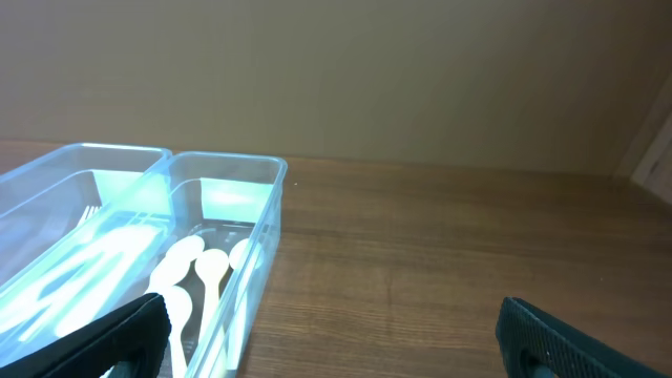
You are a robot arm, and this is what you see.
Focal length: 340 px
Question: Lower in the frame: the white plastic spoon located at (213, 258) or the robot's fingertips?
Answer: The robot's fingertips

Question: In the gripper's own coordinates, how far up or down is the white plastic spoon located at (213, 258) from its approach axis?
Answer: 0.151 meters down

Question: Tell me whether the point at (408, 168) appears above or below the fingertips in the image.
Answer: Above

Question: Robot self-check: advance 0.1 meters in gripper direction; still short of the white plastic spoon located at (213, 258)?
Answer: Yes

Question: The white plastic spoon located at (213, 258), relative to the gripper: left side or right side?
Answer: Left

